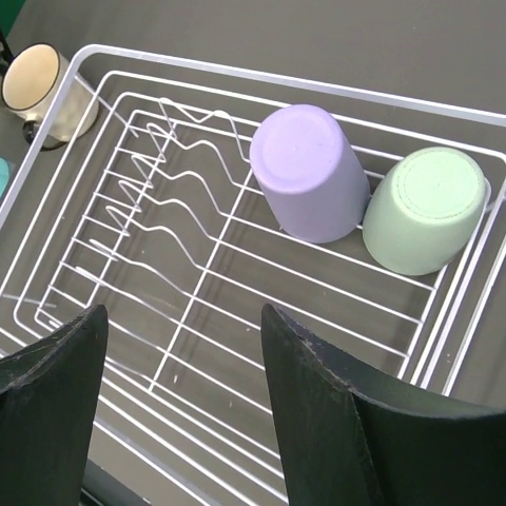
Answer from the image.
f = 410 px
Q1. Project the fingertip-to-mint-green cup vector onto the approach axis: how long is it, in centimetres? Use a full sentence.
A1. The mint-green cup lies ahead of the gripper tips, along the gripper axis, by 10.3 centimetres.

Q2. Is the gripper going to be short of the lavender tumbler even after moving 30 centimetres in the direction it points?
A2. No

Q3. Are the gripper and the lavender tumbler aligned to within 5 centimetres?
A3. No

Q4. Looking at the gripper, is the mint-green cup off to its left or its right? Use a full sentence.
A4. For alignment with the mint-green cup, the direction of travel is right.

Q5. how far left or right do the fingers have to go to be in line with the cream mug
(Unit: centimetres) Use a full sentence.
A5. The TCP must translate sideways to align with the cream mug, by 18.0 centimetres left.

